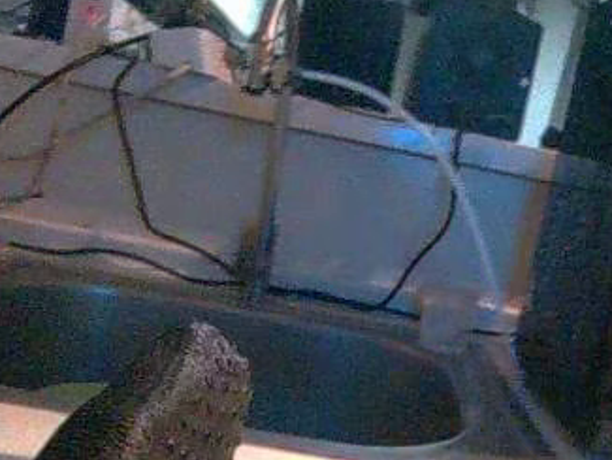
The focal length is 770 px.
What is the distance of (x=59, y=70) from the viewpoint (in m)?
0.887

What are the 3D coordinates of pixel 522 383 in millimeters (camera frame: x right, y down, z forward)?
(208, 147, 703)

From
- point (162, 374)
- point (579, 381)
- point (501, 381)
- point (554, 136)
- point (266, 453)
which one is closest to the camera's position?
point (162, 374)

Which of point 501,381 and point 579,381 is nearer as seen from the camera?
point 579,381

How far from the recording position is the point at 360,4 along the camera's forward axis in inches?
37.64

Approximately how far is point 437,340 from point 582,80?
298 mm

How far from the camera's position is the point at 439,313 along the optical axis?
787 millimetres

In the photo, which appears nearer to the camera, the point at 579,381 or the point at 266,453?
the point at 266,453

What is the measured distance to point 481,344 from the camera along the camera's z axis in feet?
2.725

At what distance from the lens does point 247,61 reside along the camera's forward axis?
671 millimetres

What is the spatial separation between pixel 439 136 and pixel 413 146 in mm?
32

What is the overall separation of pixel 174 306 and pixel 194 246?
0.121 meters

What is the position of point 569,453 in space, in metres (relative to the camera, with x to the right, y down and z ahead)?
(0.192, 0.163, 0.524)

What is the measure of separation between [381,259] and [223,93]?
0.256 meters

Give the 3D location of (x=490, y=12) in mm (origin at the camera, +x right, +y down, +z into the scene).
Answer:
(219, -257, 906)

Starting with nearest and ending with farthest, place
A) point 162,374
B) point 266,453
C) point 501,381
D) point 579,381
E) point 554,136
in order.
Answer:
point 162,374
point 266,453
point 579,381
point 501,381
point 554,136

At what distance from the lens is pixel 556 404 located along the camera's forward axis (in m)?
0.592

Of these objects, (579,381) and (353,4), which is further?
(353,4)

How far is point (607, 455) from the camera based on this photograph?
515 millimetres

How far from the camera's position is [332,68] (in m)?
0.969

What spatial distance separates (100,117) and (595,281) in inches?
22.99

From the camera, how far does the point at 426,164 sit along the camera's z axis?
0.877 meters

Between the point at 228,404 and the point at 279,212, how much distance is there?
0.813m
